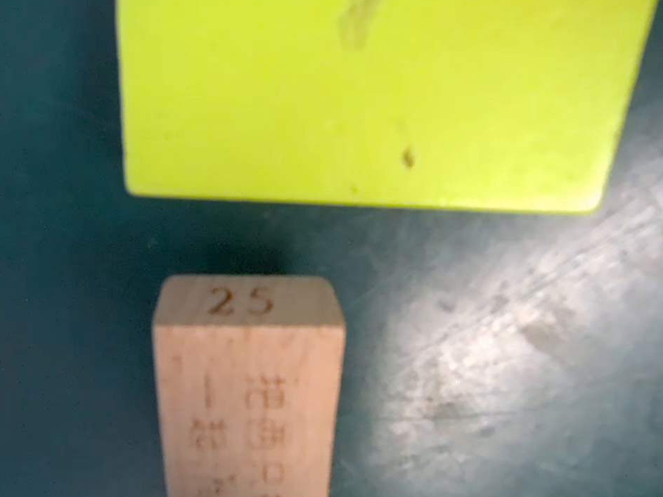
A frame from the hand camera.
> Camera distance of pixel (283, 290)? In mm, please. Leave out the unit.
67
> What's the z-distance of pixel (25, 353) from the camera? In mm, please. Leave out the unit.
77
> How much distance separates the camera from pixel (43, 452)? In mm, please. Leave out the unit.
84
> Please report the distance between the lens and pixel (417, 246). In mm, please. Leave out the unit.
78
